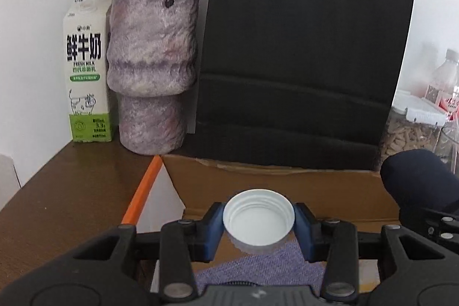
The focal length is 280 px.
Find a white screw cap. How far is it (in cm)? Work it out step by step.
Location: (259, 221)
Endpoints: (225, 228), (294, 211)
Span in the image = √((294 - 225)² + (228 - 211)²) = 71 px
Physical span ≈ 3.5 cm
Depth = focal length · physical span / span in the image = 280 · 3.5 / 71 = 13.8 cm
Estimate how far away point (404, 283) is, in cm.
5.7
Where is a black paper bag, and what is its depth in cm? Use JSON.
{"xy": [300, 52], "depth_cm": 32.9}
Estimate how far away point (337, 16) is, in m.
0.306
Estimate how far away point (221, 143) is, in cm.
37.8
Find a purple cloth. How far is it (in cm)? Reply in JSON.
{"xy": [262, 267], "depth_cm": 22.4}
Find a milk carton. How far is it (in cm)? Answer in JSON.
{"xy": [87, 67], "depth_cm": 34.4}
